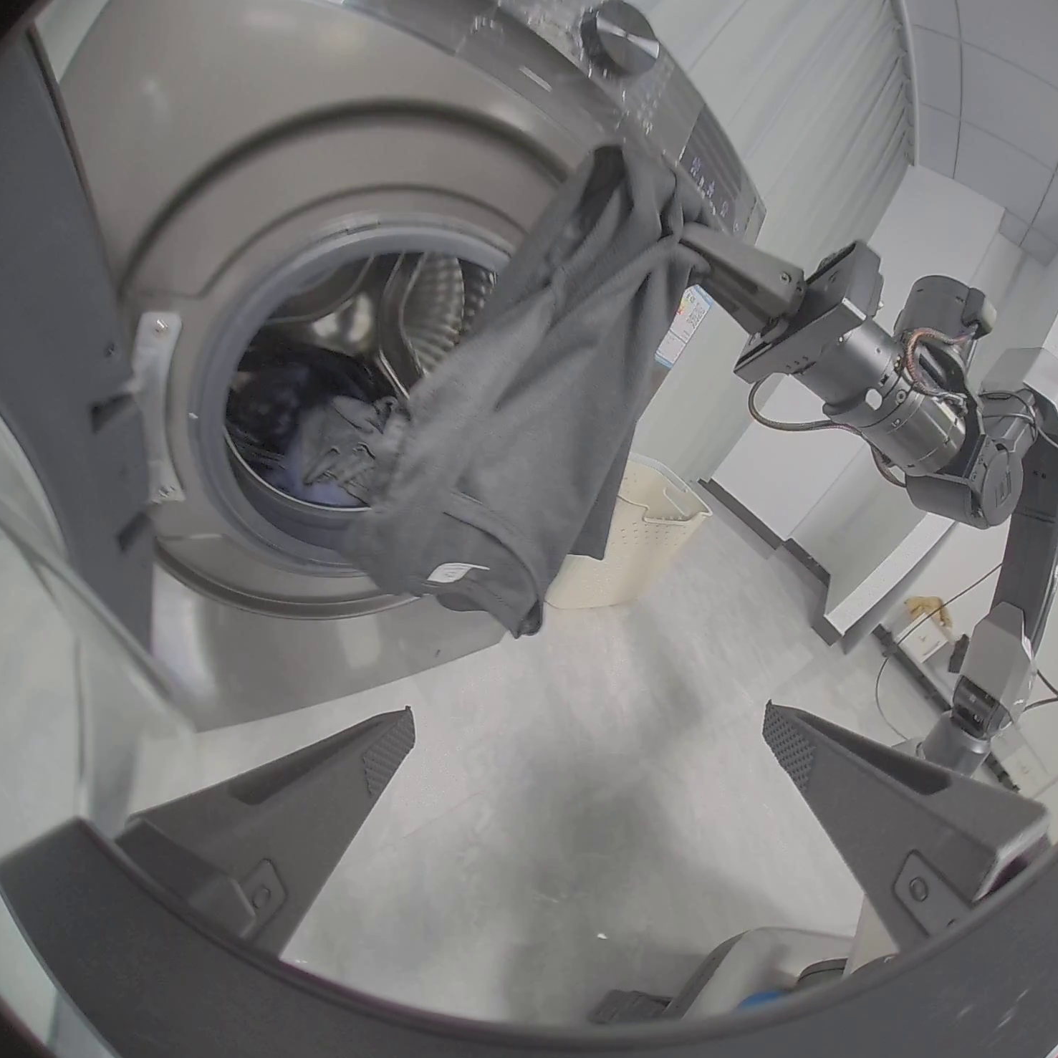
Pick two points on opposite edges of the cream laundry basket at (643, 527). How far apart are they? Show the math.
Real span ≈ 44.6 cm
Endpoints: (593, 607), (676, 476)
Span in pixels = sqrt((676 - 593)^2 + (607 - 476)^2) = 155 px
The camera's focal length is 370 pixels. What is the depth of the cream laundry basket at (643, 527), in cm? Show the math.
Distance from the camera = focal length * real span / span in pixels = 370 * 44.6 / 155 = 106.5 cm
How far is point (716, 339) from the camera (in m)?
1.41
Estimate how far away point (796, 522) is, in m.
2.27
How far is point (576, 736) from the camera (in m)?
0.66
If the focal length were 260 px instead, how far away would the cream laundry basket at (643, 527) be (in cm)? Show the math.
Distance from the camera = focal length * real span / span in pixels = 260 * 44.6 / 155 = 74.8 cm
